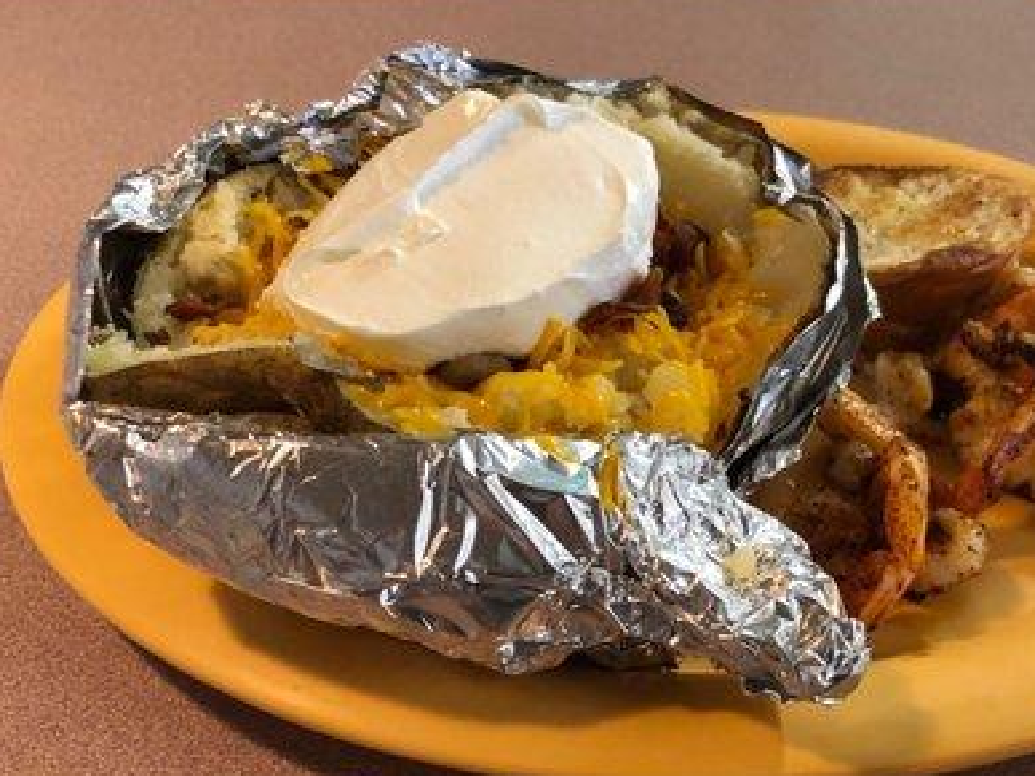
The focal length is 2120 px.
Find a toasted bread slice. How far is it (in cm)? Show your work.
Pixel: (932, 234)
Edges: (819, 185), (1020, 250)
Size in pixels = √((1020 − 819)² + (250 − 185)²) = 211 px
Real size ≈ 5.8 cm
Distance from the camera = focal length × real size ÷ size in pixels = 2120 × 5.8 ÷ 211 = 58.3 cm
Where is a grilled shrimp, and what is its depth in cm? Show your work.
Pixel: (899, 507)
Edges: (867, 402), (891, 608)
Size in pixels = √((891 − 867)² + (608 − 402)²) = 207 px
Real size ≈ 4.7 cm
Distance from the camera = focal length × real size ÷ size in pixels = 2120 × 4.7 ÷ 207 = 48.1 cm
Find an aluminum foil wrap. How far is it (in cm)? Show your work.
Pixel: (488, 496)
Edges: (70, 319), (865, 640)
Size in pixels = √((865 − 70)² + (640 − 319)²) = 857 px
Real size ≈ 17.1 cm
Distance from the camera = focal length × real size ÷ size in pixels = 2120 × 17.1 ÷ 857 = 42.3 cm
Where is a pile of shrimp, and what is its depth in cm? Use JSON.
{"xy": [1014, 434], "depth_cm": 51.5}
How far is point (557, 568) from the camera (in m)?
0.420
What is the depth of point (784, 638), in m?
0.415
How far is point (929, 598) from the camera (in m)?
0.495
